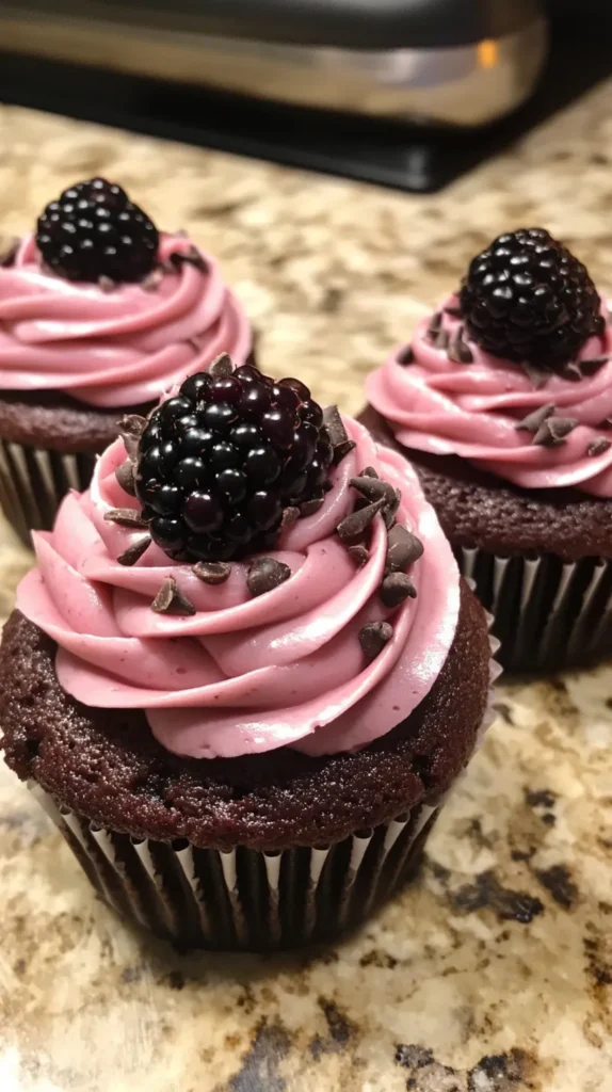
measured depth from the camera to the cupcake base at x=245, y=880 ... 23.8 centimetres
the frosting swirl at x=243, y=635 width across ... 6.3 centimetres
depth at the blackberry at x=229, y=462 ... 20.9 centimetres
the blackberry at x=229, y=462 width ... 2.2 centimetres
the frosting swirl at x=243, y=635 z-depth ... 21.9 centimetres
